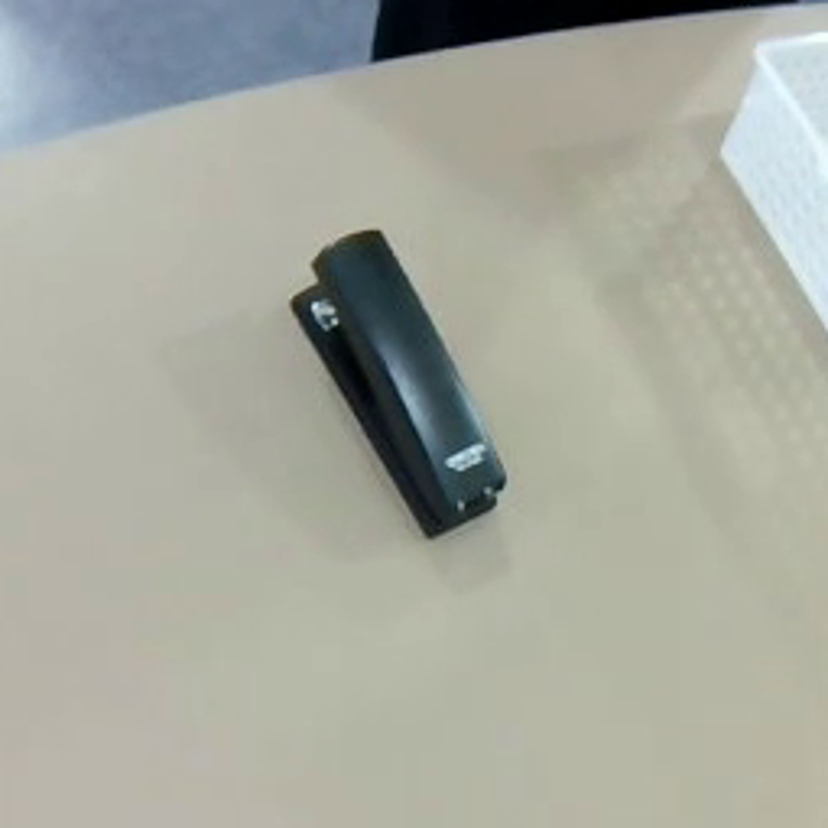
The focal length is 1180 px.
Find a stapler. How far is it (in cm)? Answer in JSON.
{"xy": [407, 384], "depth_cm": 43.5}
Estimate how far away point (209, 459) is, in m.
0.462
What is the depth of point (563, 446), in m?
0.493
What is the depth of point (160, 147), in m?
0.503
